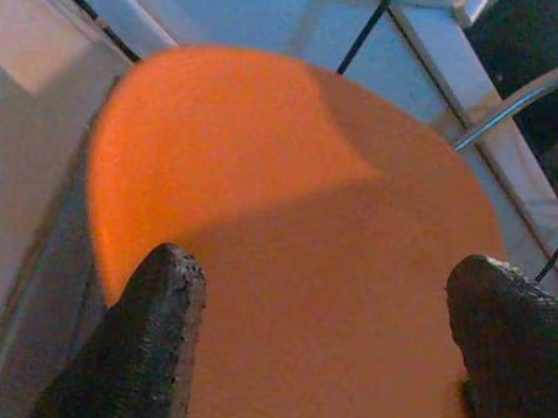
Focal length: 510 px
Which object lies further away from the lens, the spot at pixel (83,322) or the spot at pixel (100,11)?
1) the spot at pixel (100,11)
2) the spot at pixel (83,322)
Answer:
1)
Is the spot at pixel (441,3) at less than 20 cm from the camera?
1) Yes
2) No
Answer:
2)
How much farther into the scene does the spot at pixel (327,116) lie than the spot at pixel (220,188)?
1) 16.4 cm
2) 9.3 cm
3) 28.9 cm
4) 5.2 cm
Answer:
4)
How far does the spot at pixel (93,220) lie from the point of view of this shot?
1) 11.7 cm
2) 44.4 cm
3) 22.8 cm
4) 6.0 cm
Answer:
1)
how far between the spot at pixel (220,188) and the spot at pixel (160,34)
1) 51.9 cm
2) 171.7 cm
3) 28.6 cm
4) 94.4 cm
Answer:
3)
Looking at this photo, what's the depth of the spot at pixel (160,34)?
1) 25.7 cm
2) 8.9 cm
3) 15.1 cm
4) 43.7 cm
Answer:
4)
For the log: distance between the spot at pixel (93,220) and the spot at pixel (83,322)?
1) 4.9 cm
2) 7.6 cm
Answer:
2)
